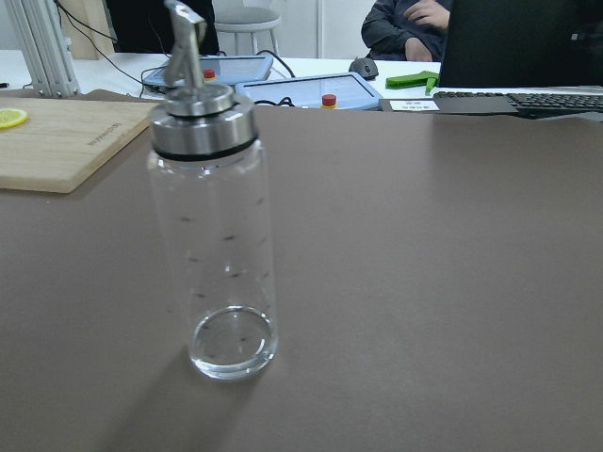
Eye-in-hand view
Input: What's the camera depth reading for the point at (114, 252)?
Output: 15.1in
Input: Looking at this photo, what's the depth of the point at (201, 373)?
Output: 11.1in
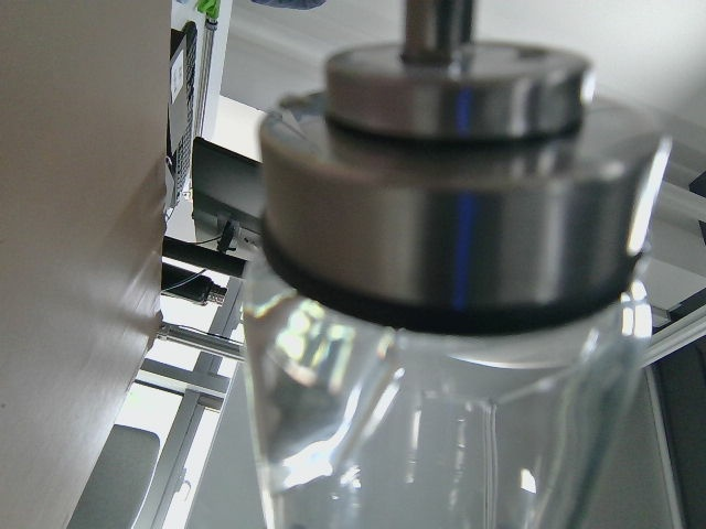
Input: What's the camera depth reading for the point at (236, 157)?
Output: 31.6in
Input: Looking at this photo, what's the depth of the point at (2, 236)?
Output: 15.6in
